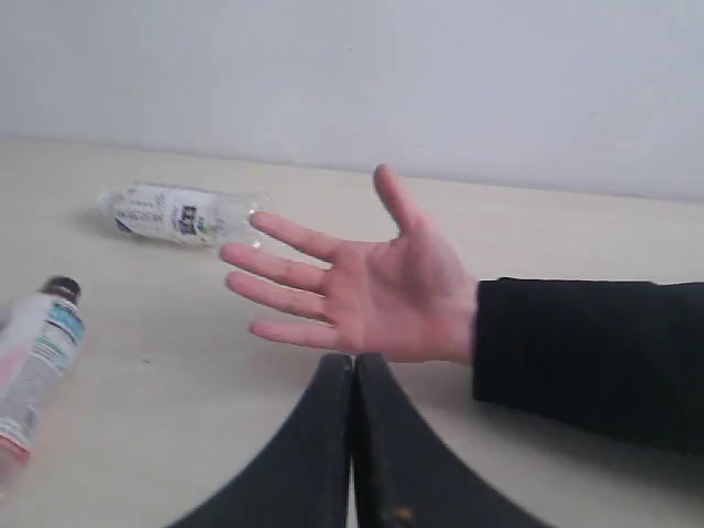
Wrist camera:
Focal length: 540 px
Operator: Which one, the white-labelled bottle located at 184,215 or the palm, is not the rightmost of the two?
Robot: the white-labelled bottle
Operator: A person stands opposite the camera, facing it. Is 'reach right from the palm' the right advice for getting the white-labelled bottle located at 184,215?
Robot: yes
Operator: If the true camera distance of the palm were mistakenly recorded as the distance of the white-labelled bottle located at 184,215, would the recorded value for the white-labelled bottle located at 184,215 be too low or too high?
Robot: too low
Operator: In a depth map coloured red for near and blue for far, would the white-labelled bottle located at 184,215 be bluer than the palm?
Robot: yes
